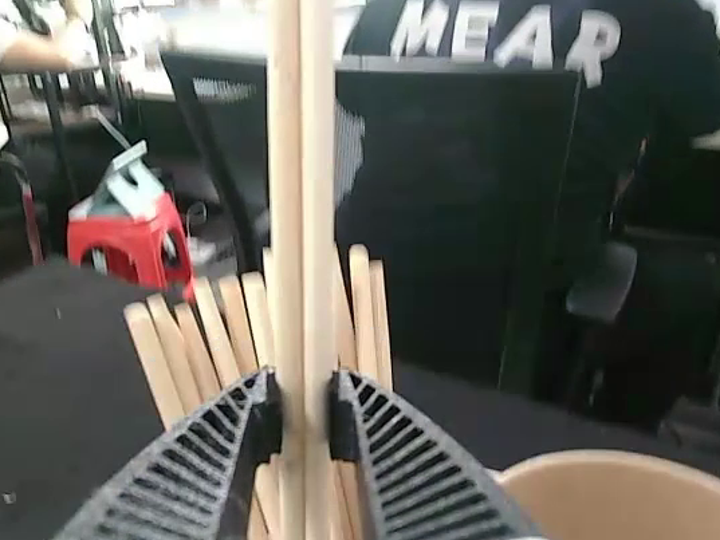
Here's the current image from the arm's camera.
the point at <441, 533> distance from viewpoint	3.3 inches
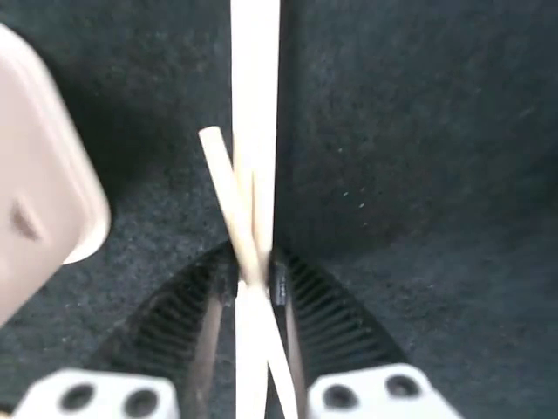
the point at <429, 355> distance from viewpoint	5.6 inches
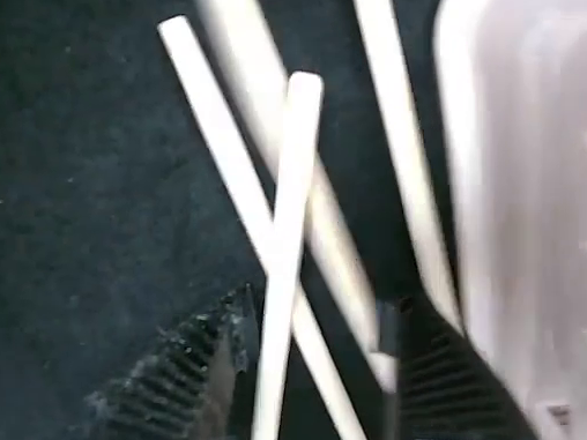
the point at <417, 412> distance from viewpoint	3.4 inches
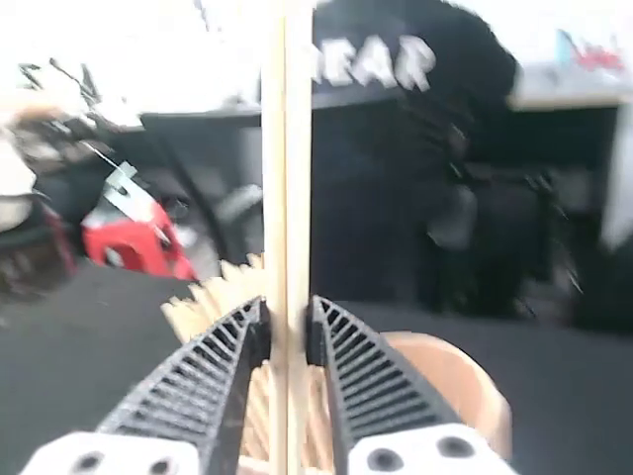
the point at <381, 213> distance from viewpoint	28.9 inches
